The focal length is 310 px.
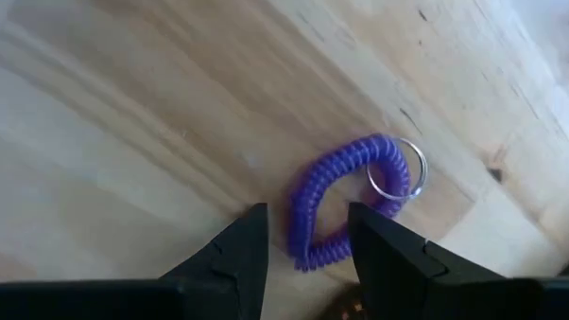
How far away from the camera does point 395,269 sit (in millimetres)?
71

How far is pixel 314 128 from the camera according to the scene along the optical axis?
0.109 m

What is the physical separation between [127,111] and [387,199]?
0.319 feet

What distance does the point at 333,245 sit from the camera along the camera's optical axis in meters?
0.121

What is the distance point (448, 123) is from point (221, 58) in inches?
3.62

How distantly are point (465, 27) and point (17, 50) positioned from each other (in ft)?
0.463

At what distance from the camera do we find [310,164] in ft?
0.372

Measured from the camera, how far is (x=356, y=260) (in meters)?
0.096

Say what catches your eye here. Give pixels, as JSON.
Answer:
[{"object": "metal key ring", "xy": [424, 168]}]

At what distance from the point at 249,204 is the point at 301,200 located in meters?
0.019

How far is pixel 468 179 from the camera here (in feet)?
0.446

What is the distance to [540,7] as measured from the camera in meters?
0.116

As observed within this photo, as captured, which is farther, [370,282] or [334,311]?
[334,311]

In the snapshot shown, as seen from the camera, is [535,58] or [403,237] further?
[535,58]

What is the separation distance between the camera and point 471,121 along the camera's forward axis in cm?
12.6

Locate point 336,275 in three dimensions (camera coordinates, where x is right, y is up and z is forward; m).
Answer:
(0.023, -0.051, 0.135)

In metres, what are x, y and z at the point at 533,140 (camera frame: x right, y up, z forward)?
(0.114, 0.009, 0.139)
